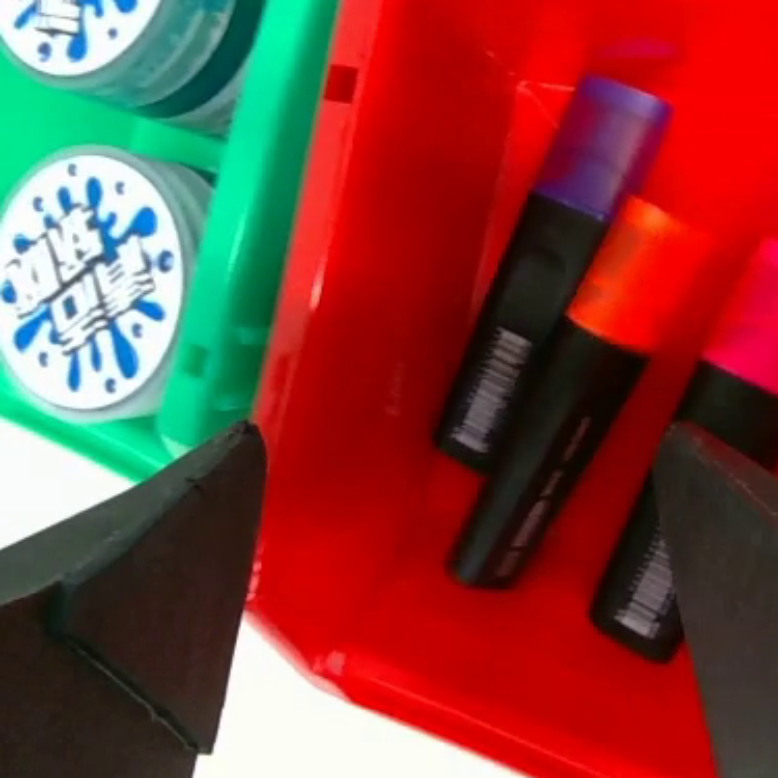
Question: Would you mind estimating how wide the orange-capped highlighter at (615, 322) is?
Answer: 0.021 m.

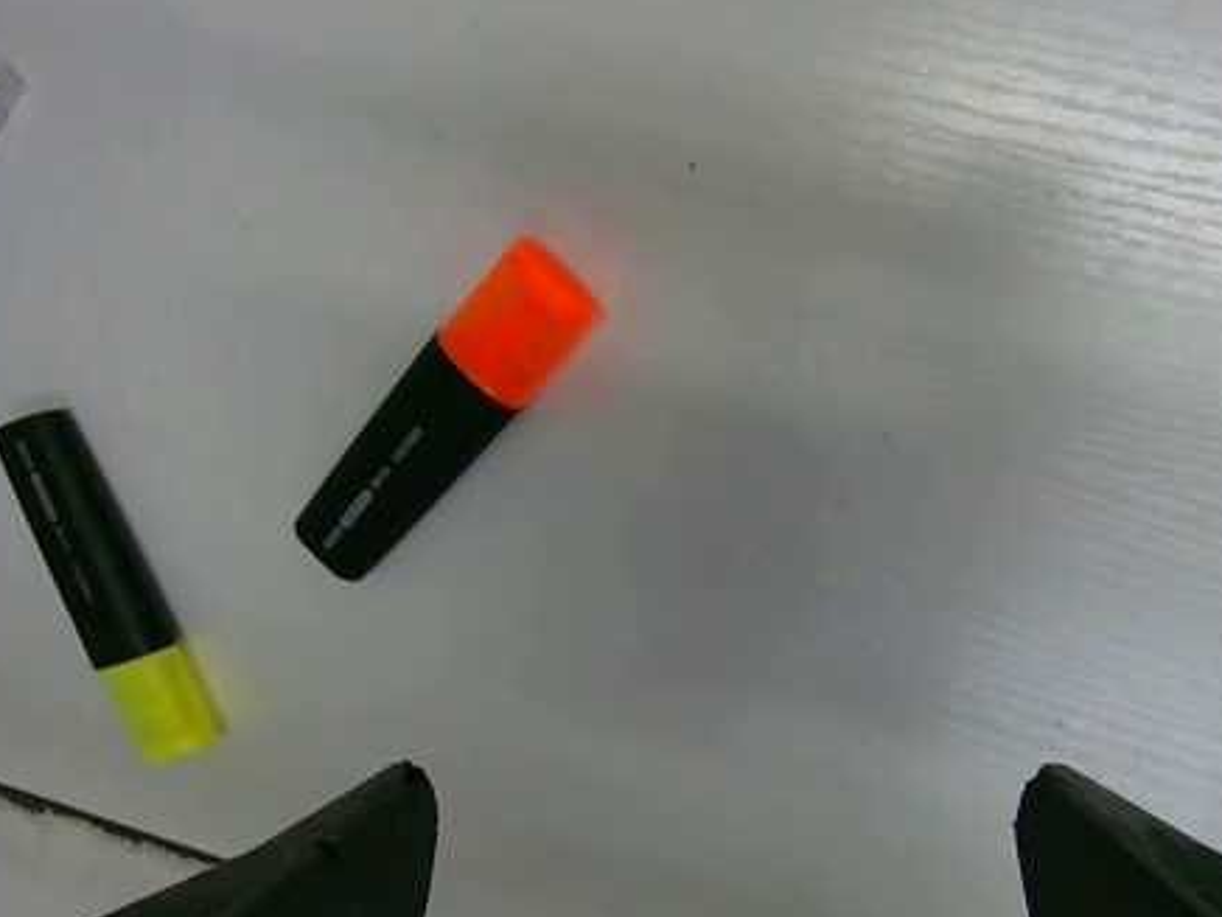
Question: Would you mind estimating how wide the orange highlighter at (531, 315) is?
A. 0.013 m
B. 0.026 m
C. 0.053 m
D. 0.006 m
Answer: B

